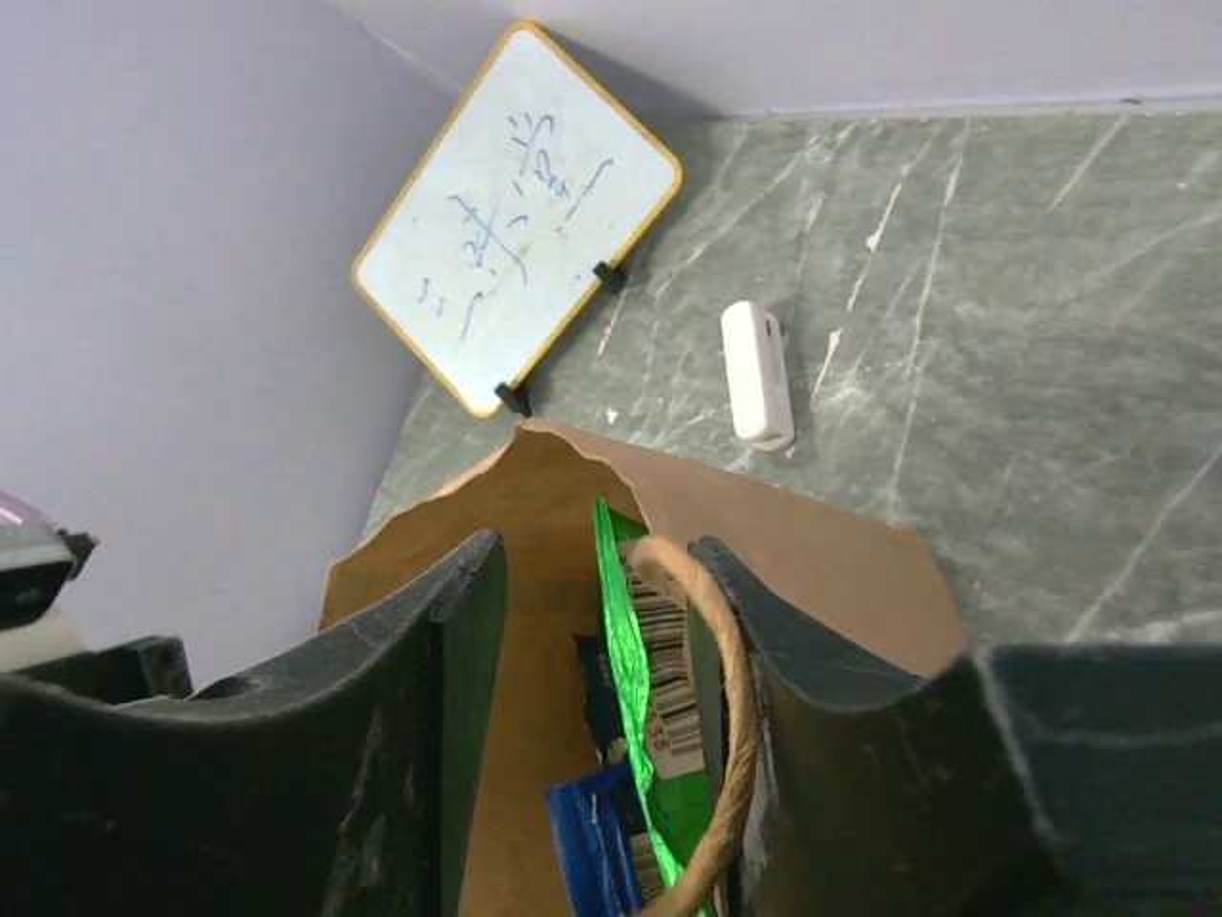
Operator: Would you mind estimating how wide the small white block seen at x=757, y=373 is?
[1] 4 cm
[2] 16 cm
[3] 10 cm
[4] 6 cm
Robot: 1
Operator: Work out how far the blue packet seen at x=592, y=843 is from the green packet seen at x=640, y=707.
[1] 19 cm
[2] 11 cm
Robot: 2
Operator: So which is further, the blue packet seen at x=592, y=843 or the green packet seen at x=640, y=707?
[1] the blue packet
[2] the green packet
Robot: 1
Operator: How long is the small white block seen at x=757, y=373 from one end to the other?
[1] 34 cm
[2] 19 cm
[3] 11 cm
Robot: 3
